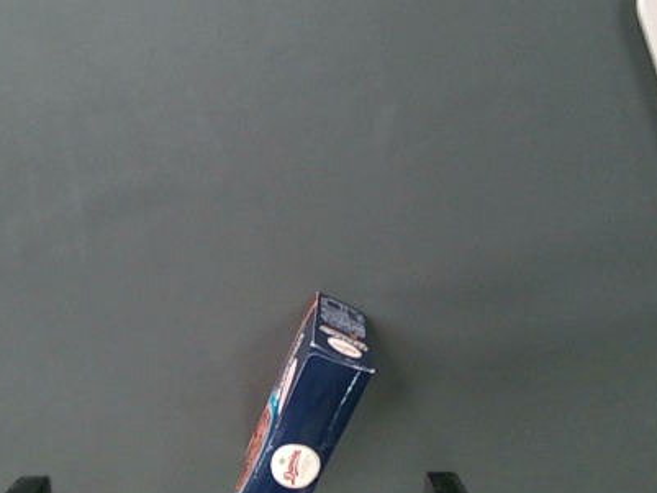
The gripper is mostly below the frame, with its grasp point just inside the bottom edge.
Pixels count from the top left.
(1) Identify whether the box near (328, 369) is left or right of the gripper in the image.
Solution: right
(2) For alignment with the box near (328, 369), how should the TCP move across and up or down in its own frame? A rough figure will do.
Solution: 4 centimeters right; 4 centimeters down
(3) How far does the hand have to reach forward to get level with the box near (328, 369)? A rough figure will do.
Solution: 21 centimeters
